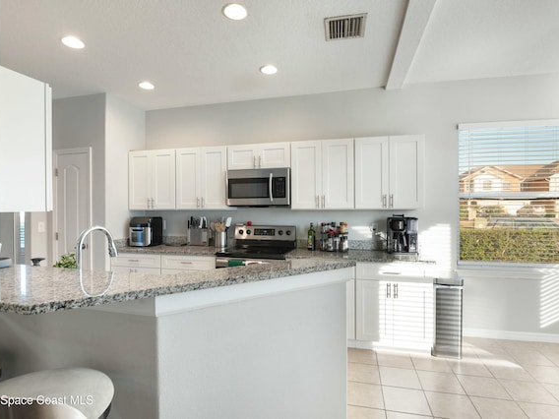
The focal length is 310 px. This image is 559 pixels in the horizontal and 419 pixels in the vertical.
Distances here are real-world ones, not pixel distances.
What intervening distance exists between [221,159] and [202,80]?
89 centimetres

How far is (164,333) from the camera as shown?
1071 millimetres

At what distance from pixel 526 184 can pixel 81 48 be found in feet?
14.7

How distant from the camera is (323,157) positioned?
3427 mm

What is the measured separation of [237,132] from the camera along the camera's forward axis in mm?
4015

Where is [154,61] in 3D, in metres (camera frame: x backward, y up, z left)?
(-2.92, 1.38, 1.17)

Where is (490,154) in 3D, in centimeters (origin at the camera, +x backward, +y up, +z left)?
(-337, 58, -225)

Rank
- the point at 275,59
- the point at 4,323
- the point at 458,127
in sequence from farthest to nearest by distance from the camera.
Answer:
the point at 458,127 → the point at 275,59 → the point at 4,323

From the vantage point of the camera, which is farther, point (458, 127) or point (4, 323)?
point (458, 127)

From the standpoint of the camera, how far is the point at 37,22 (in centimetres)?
229

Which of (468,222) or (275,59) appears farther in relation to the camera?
(468,222)

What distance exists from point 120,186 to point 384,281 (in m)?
3.30

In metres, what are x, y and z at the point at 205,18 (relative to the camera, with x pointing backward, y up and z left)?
(-2.25, 1.37, 0.53)

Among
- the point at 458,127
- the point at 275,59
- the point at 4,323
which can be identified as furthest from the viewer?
the point at 458,127

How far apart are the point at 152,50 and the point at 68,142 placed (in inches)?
78.5

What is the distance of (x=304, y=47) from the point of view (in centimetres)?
266

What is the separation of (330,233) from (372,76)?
5.64ft

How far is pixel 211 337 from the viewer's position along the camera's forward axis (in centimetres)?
119

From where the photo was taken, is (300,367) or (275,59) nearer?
(300,367)

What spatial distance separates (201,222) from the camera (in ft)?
13.1

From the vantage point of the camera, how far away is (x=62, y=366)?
120cm

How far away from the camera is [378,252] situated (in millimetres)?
3472

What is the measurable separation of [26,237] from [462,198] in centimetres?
525
